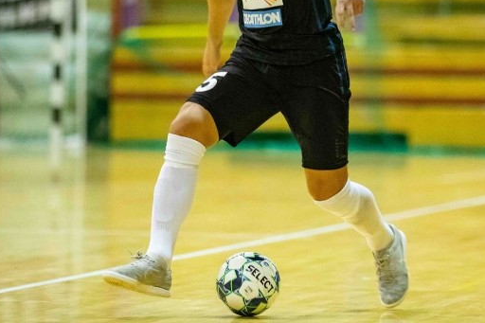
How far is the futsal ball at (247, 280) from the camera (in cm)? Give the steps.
Endpoints: (247, 251), (247, 316)
Actual size ≈ 25.2 cm
Apparent size = 316 - 251 = 65 px
Focal length ≈ 2360 px
Depth = focal length · actual size / apparent size = 2360 · 25.2 / 65 = 915.0 cm
